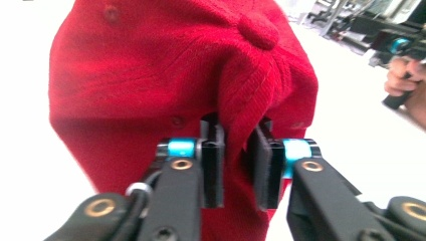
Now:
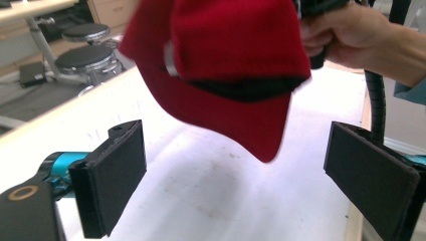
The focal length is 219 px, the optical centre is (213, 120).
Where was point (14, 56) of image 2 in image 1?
out of view
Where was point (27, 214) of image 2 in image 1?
on the gripper
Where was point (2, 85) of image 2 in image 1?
out of view
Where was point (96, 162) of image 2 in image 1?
on the gripper
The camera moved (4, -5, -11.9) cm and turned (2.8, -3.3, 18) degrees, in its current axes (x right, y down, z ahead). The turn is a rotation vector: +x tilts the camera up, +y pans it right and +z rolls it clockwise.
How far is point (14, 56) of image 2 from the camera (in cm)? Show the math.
Same point in image 1: out of view, so can't triangulate
Depth by eye ~ 153.4 cm
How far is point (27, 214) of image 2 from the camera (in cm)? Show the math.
Same point in image 1: it moves with the camera, so can't triangulate
Depth by eye ~ 5.2 cm
